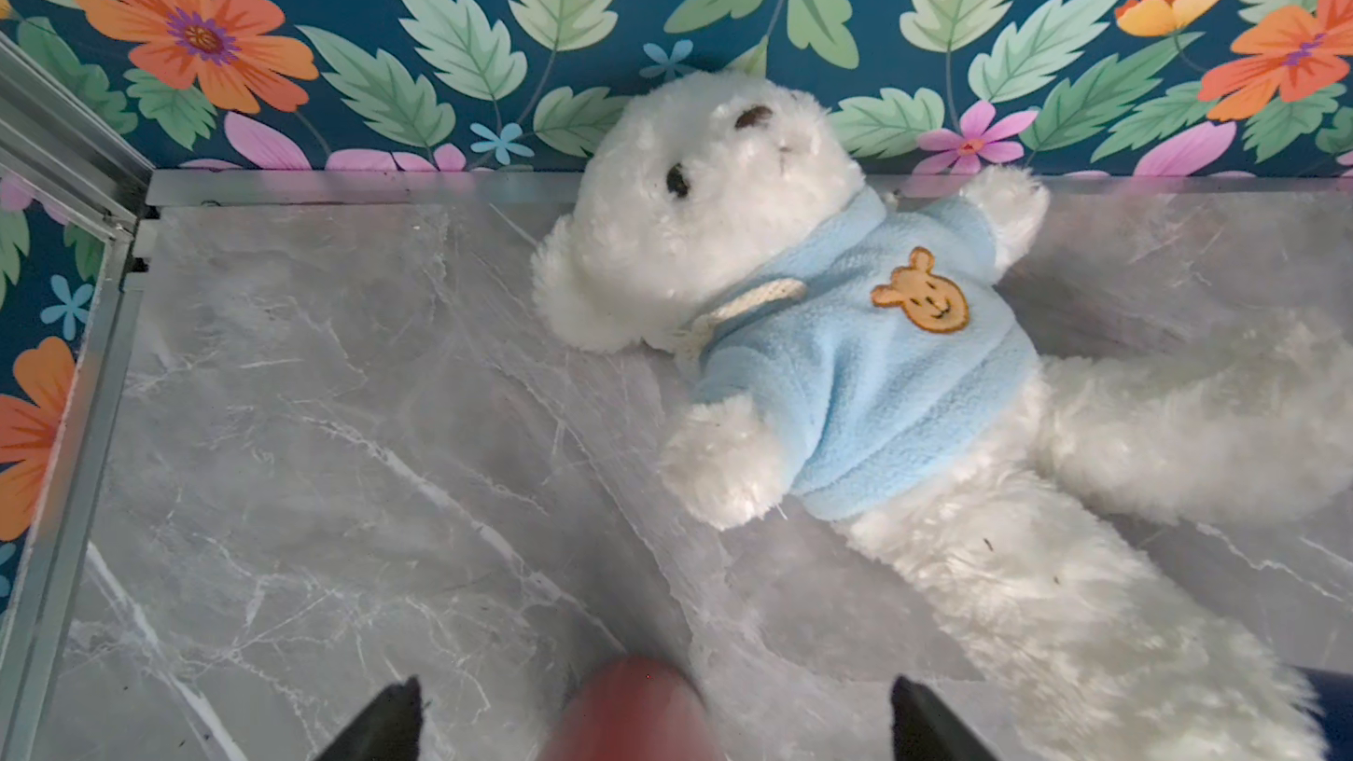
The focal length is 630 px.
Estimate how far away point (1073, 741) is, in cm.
17.6
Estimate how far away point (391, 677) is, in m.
0.266
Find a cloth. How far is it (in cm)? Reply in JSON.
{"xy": [881, 368], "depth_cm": 20.7}
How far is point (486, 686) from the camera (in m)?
0.266
